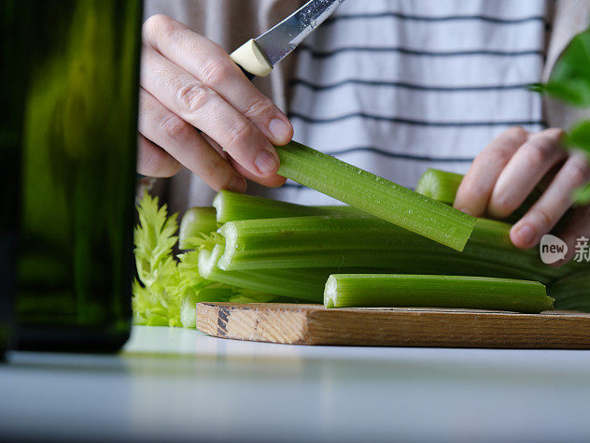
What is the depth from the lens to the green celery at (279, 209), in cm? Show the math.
Edge pixels: (215, 212), (362, 212)
Physical span across the view: about 8.4 cm
Span in pixels = 362 - 215 = 147 px
Focal length: about 1580 px
Depth = focal length * physical span / span in pixels = 1580 * 8.4 / 147 = 90.3 cm
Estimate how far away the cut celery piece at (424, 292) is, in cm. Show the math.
Edge pixels: (323, 291), (550, 297)
Physical span across the view: about 12.1 cm
Span in pixels = sqrt((550 - 323)^2 + (297 - 291)^2) = 227 px
Depth = focal length * physical span / span in pixels = 1580 * 12.1 / 227 = 84.2 cm
